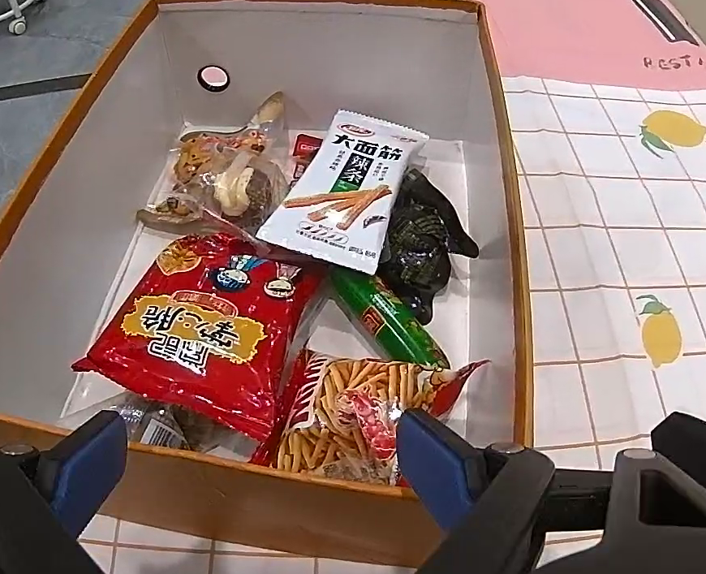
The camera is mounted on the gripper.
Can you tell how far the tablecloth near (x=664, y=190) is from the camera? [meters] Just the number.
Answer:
0.400
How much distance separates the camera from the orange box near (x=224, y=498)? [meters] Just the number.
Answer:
0.197
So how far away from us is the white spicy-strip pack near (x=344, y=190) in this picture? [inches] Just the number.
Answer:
12.9
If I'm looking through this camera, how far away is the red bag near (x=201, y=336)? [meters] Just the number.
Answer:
0.254
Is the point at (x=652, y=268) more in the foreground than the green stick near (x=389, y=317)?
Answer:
no
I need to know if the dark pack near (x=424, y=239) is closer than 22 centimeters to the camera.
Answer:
no
